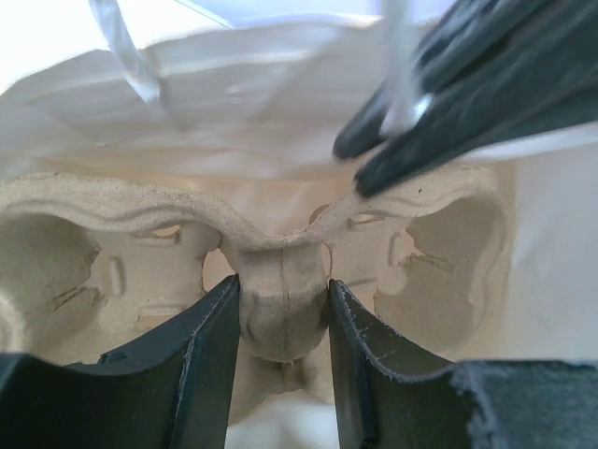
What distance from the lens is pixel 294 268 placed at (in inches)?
5.23

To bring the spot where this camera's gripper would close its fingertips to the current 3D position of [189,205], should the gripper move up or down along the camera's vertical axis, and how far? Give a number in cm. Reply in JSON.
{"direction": "up", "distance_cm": 3.1}

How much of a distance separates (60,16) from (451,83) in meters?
0.127

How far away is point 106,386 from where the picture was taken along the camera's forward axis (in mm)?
43

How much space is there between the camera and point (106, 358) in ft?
0.232

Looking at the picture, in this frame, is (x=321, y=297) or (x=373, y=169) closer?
(x=373, y=169)

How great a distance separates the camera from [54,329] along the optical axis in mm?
137

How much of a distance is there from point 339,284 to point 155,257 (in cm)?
7.3

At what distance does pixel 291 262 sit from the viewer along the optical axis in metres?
0.133

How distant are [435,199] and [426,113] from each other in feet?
0.225

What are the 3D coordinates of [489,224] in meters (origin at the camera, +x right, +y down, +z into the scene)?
(0.071, -0.001, 0.140)

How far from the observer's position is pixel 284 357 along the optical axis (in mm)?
142

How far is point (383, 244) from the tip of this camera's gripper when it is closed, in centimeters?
4.5

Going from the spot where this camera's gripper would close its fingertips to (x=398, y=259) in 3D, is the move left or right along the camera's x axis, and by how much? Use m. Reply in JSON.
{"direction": "right", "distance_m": 0.049}

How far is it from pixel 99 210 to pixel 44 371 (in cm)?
8.7

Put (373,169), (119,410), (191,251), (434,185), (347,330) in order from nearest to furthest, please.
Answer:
(119,410) → (373,169) → (347,330) → (434,185) → (191,251)

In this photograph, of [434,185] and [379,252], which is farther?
[379,252]

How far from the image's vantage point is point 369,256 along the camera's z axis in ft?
0.495

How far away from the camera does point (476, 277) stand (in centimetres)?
15.1

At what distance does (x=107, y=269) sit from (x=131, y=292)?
13 millimetres

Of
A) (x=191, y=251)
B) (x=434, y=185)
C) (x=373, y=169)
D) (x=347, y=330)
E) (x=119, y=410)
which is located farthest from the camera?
(x=191, y=251)

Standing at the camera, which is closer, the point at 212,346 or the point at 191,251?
the point at 212,346

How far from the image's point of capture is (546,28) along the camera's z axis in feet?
0.164

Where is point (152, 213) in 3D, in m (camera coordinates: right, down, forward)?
(-0.049, -0.004, 0.117)

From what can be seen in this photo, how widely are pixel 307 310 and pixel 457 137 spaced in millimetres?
92

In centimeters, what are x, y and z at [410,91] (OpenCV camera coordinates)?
(1.8, -2.3, 6.1)

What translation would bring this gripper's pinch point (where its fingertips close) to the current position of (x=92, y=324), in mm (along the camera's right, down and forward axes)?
(-81, 16, 3)
